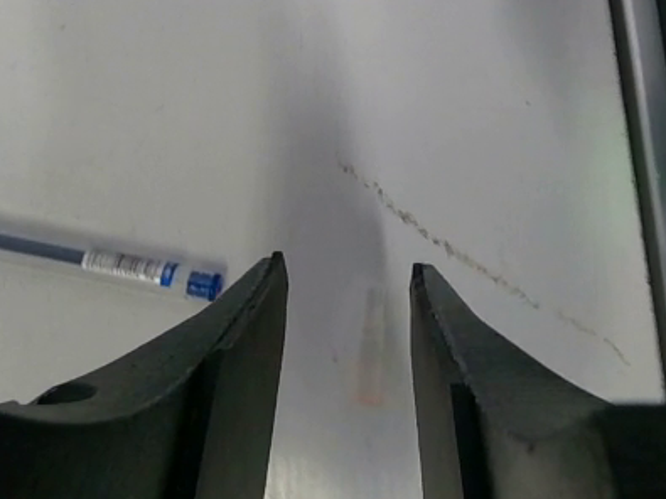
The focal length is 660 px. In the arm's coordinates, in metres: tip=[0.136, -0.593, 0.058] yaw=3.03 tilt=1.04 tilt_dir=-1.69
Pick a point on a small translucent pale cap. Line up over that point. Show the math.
Small translucent pale cap: pixel (370, 359)
Going straight down, the gripper lands at: (353, 282)
Offset right in the picture ≈ 0.005 m
Offset up in the picture ≈ -0.021 m
Picture right, in the arm's axes = (cos(yaw), sin(yaw)) = (cos(3.03), sin(3.03)) = (-0.994, 0.111)
Picture up, in the arm's axes = (-sin(yaw), cos(yaw)) = (-0.111, -0.994)
Move = offset right × picture right + offset up × picture up = 0.005 × (-0.994, 0.111) + (-0.021) × (-0.111, -0.994) = (-0.003, 0.021) m
Goal = tip + move = (0.136, -0.593) + (-0.003, 0.021) = (0.133, -0.572) m
Length of the move = √((-0.003)² + 0.021²) = 0.021 m
Lined up already (within 0.02 m)? 0.021 ≥ 0.02, so no
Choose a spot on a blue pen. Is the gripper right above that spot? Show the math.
Blue pen: pixel (41, 248)
Going straight down, the gripper lands at: (353, 282)
Offset right in the picture ≈ -0.086 m
Offset up in the picture ≈ 0.008 m
Picture right, in the arm's axes = (cos(yaw), sin(yaw)) = (cos(3.03), sin(3.03)) = (-0.994, 0.111)
Picture up, in the arm's axes = (-sin(yaw), cos(yaw)) = (-0.111, -0.994)
Move = offset right × picture right + offset up × picture up = -0.086 × (-0.994, 0.111) + 0.008 × (-0.111, -0.994) = (0.085, -0.017) m
Goal = tip + move = (0.136, -0.593) + (0.085, -0.017) = (0.221, -0.610) m
Length of the move = √(0.085² + (-0.017)²) = 0.087 m
Lined up (within 0.02 m)? 0.087 ≥ 0.02, so no
